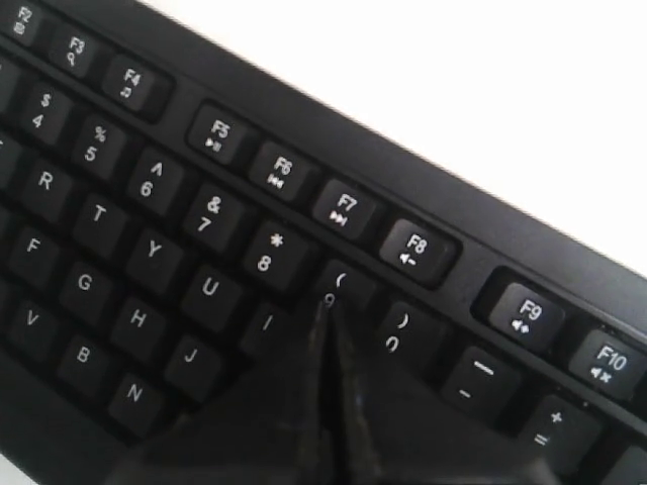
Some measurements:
From where the picture was taken, the keyboard located at (183, 196) is about 13 cm away.
The end-effector-frame vertical offset from the gripper line to the keyboard located at (183, 196) comes out to 3 cm up.
The TCP must translate sideways to align with the keyboard located at (183, 196), by 4 cm to the left.
